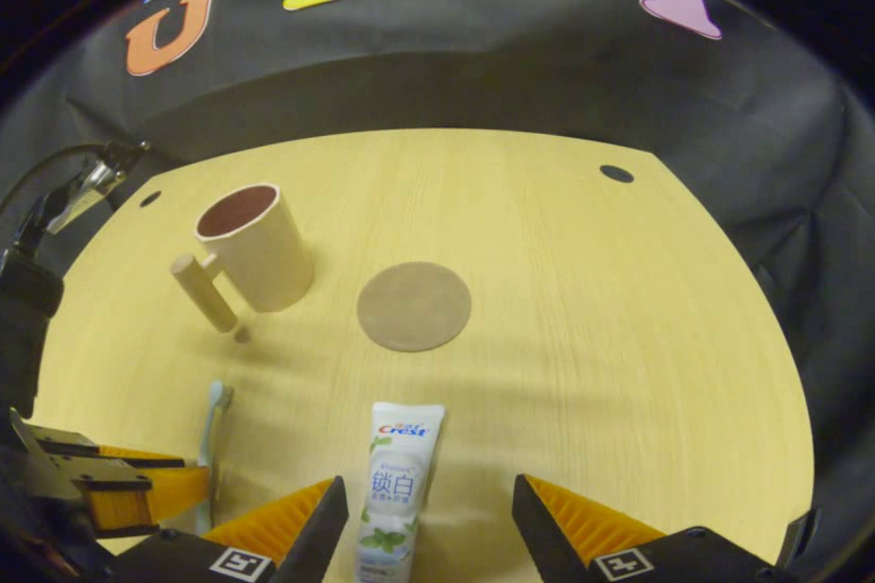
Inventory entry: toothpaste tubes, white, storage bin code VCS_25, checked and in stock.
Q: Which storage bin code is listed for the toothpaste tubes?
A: VCS_25
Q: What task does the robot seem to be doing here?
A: Picking up or arranging toothbrushing items
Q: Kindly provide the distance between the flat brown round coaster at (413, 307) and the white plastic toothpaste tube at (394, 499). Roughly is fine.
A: 0.15m
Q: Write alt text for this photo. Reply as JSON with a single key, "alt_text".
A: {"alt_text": "Robot grippers over a light wooden table holding a mug, a round brown coaster, a toothbrush and a tube of Crest toothpaste."}
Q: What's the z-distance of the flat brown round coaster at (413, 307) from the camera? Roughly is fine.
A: 0.25m
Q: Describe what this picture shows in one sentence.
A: Grippers with orange fingers reach over a pale wooden table with a beige mug, a brown round mat, a light blue toothbrush and a white toothpaste tube on it.
